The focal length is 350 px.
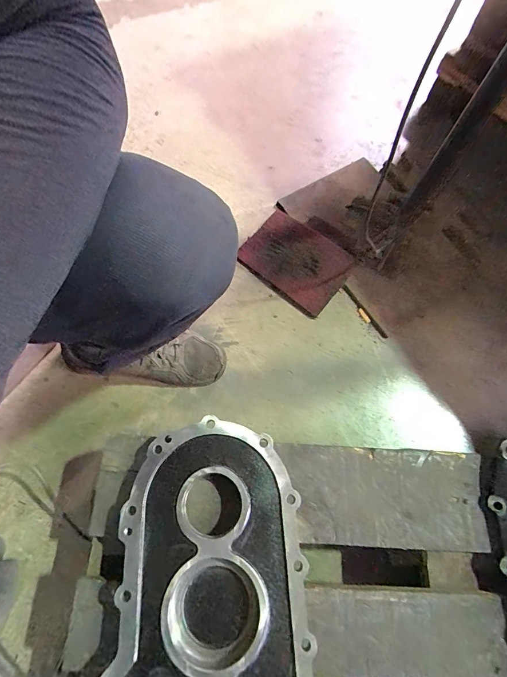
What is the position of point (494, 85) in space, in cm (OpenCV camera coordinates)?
(41.1, -43.2, 60.1)

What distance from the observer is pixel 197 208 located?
0.27 metres

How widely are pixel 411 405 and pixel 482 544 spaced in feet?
0.83

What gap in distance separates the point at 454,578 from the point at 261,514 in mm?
270

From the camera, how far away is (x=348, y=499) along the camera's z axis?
48.4 cm

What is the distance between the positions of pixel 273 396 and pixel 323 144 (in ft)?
2.20

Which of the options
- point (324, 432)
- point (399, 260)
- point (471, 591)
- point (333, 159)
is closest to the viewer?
point (471, 591)

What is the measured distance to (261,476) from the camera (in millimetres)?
456

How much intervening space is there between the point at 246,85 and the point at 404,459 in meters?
1.12

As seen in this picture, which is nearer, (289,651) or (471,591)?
(289,651)

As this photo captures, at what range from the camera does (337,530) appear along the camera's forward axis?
467mm

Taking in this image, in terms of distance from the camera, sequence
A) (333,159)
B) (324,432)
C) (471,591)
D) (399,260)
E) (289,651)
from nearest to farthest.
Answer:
(289,651) → (471,591) → (324,432) → (399,260) → (333,159)

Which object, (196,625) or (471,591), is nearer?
(196,625)

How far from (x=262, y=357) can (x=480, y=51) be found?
84.2cm

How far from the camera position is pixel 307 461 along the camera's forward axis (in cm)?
50.1

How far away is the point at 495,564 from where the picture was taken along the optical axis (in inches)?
18.14

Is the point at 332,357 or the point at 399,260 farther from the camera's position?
the point at 399,260

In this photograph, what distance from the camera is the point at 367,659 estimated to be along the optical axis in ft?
1.38

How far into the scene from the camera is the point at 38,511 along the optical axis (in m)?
0.56

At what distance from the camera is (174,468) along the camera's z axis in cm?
45.6

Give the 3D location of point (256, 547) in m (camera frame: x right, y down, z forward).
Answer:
(0.003, 0.249, 0.428)

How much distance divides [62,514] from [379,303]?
2.307 feet

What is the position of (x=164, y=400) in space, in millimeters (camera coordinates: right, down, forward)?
(-165, 115, 656)
